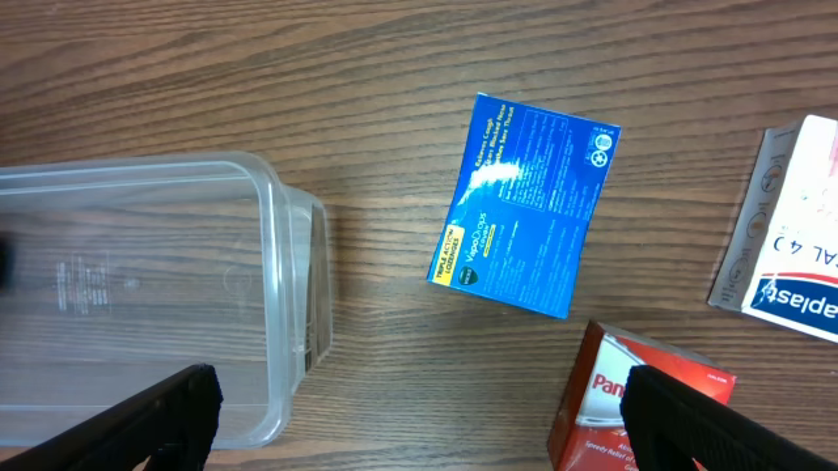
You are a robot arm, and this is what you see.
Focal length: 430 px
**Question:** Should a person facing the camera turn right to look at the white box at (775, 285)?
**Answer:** no

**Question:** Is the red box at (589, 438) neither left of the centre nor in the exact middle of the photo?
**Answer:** yes

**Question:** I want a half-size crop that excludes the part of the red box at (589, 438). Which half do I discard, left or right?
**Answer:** right

